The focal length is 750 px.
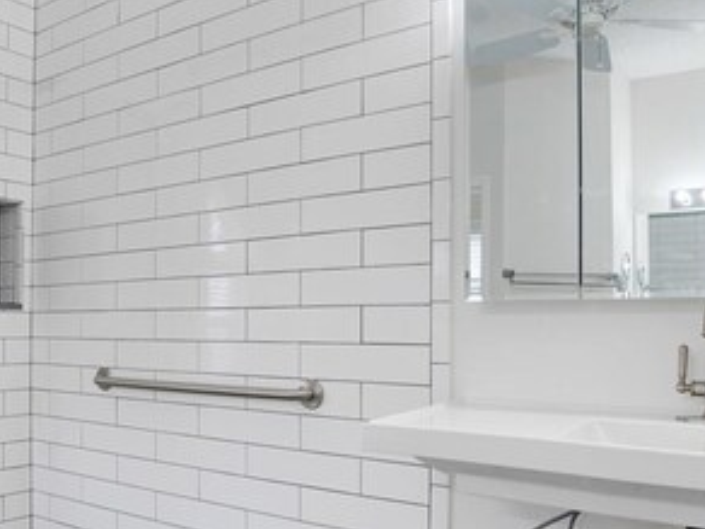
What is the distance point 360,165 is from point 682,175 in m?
0.78

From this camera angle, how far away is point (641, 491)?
132 centimetres

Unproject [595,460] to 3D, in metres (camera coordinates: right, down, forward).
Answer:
(0.41, 0.33, 1.27)

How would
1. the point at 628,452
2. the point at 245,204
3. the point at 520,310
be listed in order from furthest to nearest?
1. the point at 245,204
2. the point at 520,310
3. the point at 628,452

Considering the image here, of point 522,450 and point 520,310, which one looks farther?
point 520,310

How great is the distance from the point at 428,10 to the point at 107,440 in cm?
172

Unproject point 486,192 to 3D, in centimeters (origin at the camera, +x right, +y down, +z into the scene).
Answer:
(32, -17, 186)

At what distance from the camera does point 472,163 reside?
188cm

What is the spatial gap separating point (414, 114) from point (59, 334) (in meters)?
1.59

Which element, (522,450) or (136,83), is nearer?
(522,450)

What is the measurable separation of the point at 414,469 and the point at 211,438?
2.30 ft

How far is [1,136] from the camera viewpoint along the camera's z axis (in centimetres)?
278

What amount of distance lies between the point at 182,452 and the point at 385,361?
2.65ft

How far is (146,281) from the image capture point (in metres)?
2.46

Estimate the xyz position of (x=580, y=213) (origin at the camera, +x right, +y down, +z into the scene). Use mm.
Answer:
(505, -108, 1740)

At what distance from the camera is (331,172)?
2.08 m

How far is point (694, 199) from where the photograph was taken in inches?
63.1

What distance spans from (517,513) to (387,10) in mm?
1307

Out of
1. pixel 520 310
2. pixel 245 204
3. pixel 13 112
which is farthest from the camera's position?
pixel 13 112

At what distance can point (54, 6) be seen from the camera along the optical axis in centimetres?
289

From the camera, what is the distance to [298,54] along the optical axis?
2.18 metres

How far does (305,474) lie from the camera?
205 cm

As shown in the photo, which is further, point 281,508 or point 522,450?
point 281,508
